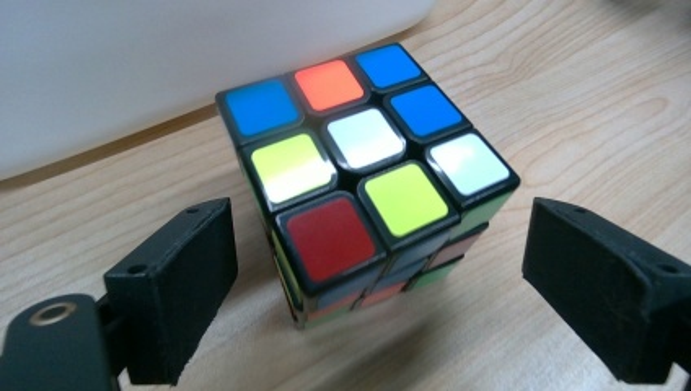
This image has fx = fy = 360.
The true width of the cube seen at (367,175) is 2.2 inches.
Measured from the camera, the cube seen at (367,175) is 3.2 inches away.
